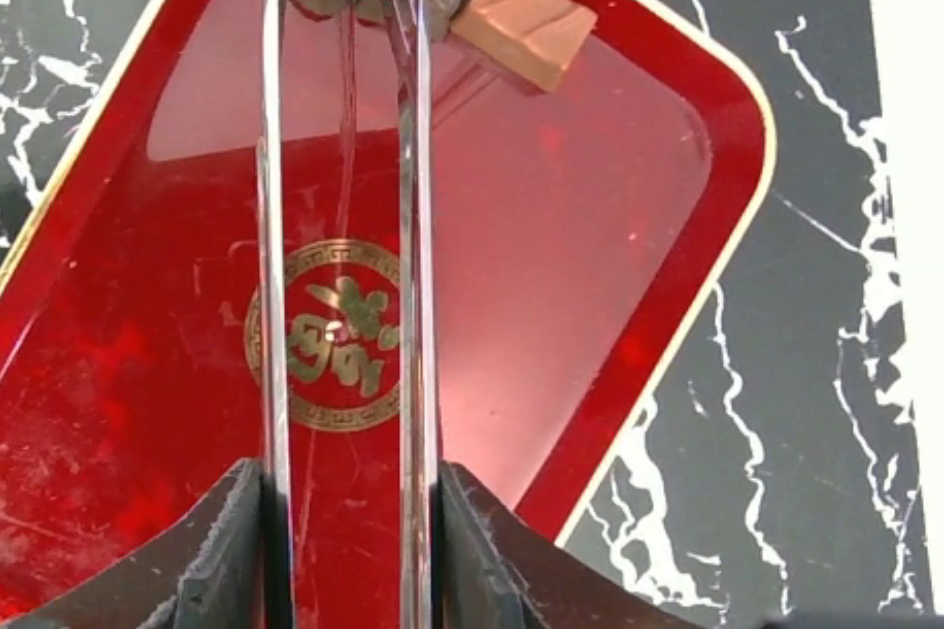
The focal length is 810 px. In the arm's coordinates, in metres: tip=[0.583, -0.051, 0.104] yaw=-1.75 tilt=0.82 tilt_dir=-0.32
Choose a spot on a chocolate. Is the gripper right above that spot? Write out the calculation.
Chocolate: at (518, 15)
Spot straight below the gripper: (311, 423)
Error right in the image: about 0.055 m
Error up in the image: about 0.110 m
Image right, in the arm's axes = (cos(yaw), sin(yaw)) = (cos(-1.75), sin(-1.75)) = (-0.178, -0.984)
Image up, in the arm's axes = (-sin(yaw), cos(yaw)) = (0.984, -0.178)
Move = error right * image right + error up * image up = 0.055 * (-0.178, -0.984) + 0.110 * (0.984, -0.178) = (0.098, -0.074) m
Goal = tip + move = (0.583, -0.051) + (0.098, -0.074) = (0.681, -0.125) m
Length of the move = sqrt(0.098^2 + (-0.074)^2) = 0.123 m
Lined up (within 0.02 m)? 0.123 >= 0.02, so no
